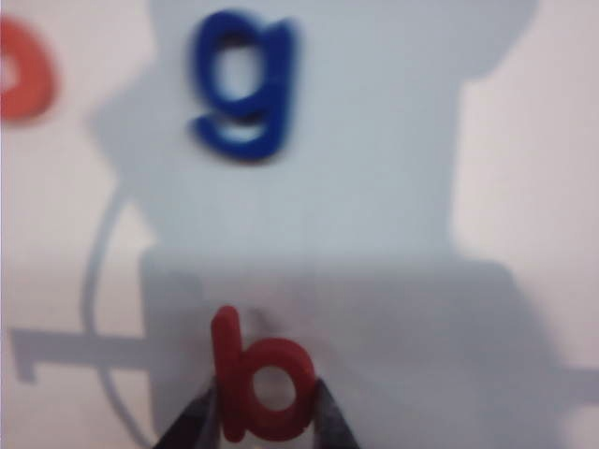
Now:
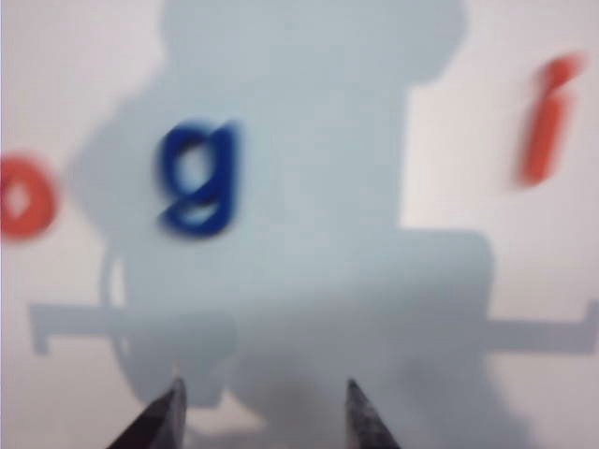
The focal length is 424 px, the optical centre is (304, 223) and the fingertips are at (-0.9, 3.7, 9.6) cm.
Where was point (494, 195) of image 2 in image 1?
out of view
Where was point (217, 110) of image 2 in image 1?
out of view
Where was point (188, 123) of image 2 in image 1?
[234, 11]
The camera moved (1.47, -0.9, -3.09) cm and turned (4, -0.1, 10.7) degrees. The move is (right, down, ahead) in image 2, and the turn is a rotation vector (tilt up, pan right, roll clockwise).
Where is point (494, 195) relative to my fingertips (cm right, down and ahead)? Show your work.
Same point in image 1: out of view, so can't triangulate
Depth ~ 12.7 cm
Right of the camera = (x - centre x) * depth / focal length = (494 - 304) * 12.7 / 424 = 5.7 cm
Down from the camera = (y - centre y) * depth / focal length = (195 - 223) * 12.7 / 424 = -0.8 cm
Offset = (right, down, depth) - fingertips = (5.7, -0.8, 12.7) - (-0.9, 3.7, 9.6) = (6.6, -4.5, 3.1) cm
Between the fingers? no
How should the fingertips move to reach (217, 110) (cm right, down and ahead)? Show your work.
Same point in image 1: out of view, so can't triangulate
Depth ~ 12.6 cm
Right of the camera = (x - centre x) * depth / focal length = (217 - 304) * 12.6 / 424 = -2.6 cm
Down from the camera = (y - centre y) * depth / focal length = (110 - 223) * 12.6 / 424 = -3.4 cm
Offset = (right, down, depth) - fingertips = (-2.6, -3.4, 12.6) - (-0.9, 3.7, 9.6) = (-1.7, -7.1, 3.0) cm
Between the fingers? no
